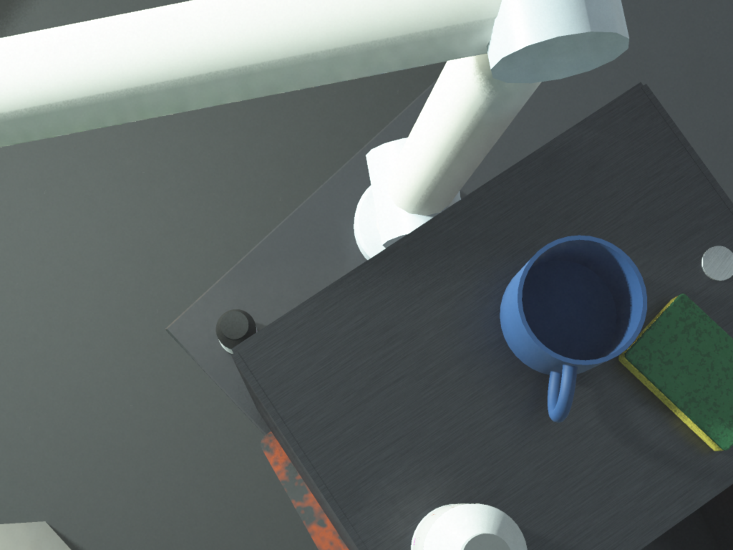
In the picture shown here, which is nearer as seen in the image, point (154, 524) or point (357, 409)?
point (357, 409)

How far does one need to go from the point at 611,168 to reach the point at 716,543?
2.174 feet

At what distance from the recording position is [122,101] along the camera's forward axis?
815 millimetres

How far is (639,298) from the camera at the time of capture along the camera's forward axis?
87.4 cm

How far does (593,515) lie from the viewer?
0.917m

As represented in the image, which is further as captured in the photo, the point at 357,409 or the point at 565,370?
the point at 357,409

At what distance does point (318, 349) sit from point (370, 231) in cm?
55.5

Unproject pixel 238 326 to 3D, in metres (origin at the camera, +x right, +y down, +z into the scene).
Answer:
(-0.136, 0.054, 1.378)

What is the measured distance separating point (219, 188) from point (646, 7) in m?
0.841

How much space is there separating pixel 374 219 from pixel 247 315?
0.188m

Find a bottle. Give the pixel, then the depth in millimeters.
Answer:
(235, 329), 1377 millimeters

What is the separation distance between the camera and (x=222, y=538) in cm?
205.0

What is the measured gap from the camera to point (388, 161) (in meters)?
1.311

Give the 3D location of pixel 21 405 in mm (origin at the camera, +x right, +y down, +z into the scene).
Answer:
(-553, 209, 2071)

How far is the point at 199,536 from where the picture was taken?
6.721 ft

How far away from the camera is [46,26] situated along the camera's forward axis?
7.163 ft

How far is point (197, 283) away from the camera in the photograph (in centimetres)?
211.9

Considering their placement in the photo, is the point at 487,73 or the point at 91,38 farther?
the point at 487,73

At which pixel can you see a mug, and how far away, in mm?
(573, 312), 938 mm
